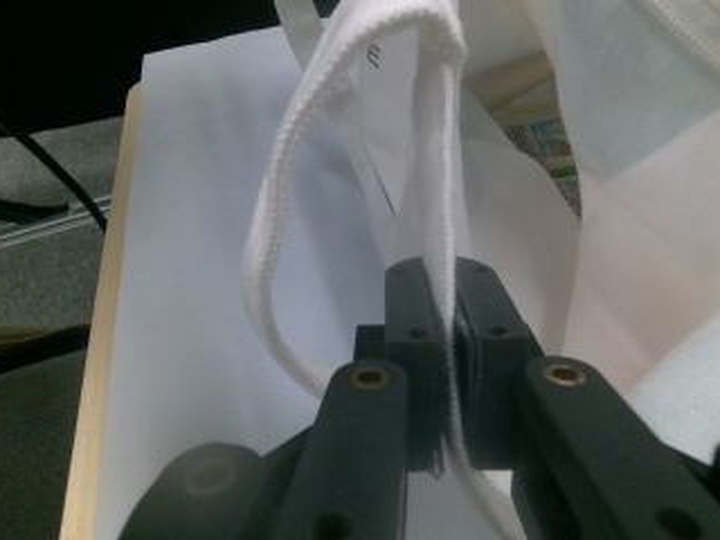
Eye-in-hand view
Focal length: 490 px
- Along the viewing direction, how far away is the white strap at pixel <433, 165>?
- 92 mm, roughly.
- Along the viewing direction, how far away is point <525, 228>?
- 218 mm, roughly.
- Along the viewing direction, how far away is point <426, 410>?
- 79 mm, roughly.
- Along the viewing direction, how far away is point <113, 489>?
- 217 mm, roughly.
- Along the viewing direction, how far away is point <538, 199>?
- 221 mm, roughly.
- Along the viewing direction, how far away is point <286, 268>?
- 274 mm, roughly.
